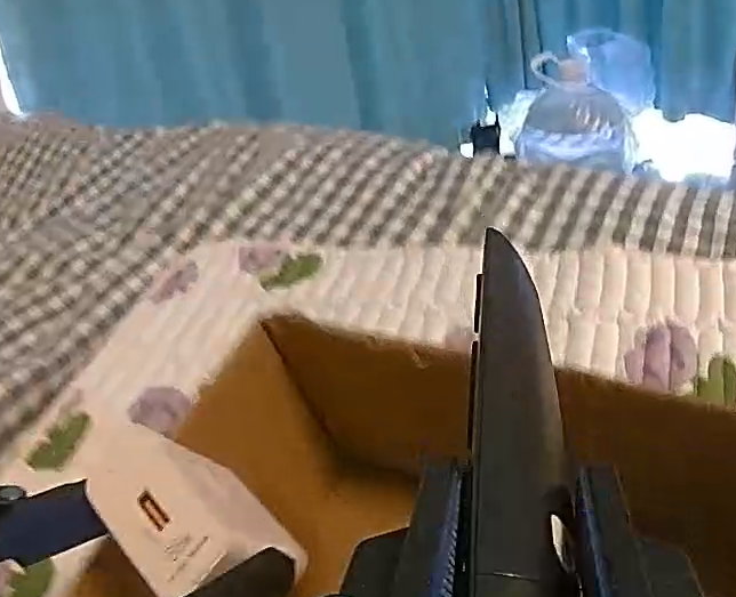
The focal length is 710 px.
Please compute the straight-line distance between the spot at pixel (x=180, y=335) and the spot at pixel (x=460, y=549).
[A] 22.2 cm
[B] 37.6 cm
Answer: B
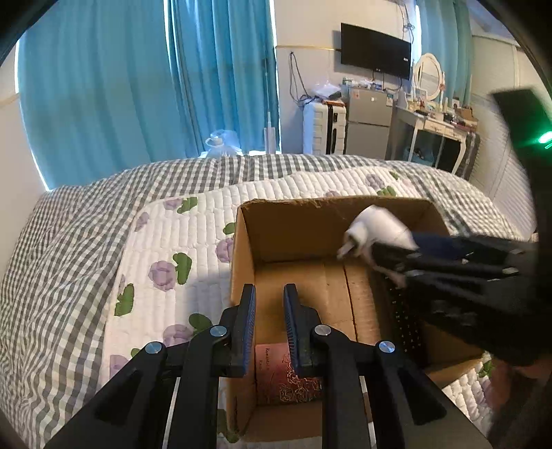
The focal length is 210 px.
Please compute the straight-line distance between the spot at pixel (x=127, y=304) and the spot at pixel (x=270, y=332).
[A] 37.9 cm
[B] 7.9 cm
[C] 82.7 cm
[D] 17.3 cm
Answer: D
